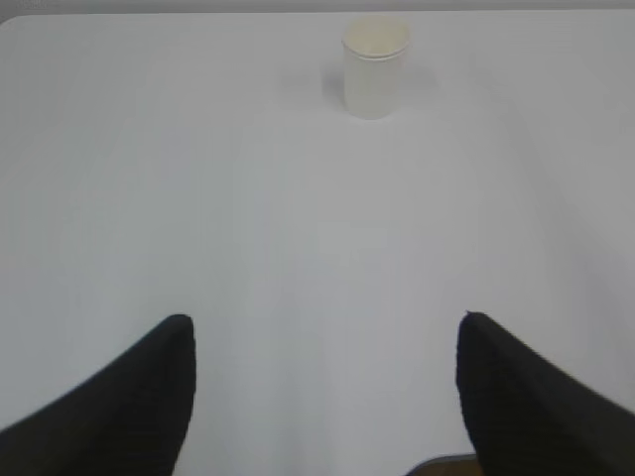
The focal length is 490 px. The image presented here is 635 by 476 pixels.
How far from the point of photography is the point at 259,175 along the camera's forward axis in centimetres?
47.8

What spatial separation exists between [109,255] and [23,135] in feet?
0.63

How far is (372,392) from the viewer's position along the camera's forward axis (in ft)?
1.14

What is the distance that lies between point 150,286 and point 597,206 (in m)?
0.41

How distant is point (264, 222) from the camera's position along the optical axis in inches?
17.40

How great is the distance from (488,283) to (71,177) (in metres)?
0.39

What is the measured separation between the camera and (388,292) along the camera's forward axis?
1.311 feet

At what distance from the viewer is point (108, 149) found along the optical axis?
1.626 feet

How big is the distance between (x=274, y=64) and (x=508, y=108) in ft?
0.90

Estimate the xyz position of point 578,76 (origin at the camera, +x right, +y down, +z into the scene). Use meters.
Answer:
(0.309, -0.171, 0.582)

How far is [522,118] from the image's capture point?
53.4 cm

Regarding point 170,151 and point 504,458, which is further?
point 170,151

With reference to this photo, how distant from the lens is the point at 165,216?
444mm

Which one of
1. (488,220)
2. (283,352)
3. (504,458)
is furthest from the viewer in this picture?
(488,220)

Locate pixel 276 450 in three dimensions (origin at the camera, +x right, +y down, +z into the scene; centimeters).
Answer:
(-2.7, 15.1, 32.4)

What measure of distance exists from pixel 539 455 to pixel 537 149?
1.574 ft

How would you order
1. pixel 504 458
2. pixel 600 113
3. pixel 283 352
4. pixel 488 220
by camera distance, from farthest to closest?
pixel 600 113 → pixel 488 220 → pixel 283 352 → pixel 504 458

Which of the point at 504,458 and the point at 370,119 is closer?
the point at 504,458

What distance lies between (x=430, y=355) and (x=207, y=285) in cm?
18.4

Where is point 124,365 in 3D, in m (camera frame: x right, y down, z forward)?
(-0.035, 0.026, 0.090)

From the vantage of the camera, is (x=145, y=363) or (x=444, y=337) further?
(x=444, y=337)

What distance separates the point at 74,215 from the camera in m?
0.44

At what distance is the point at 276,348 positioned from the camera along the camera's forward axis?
0.37 m
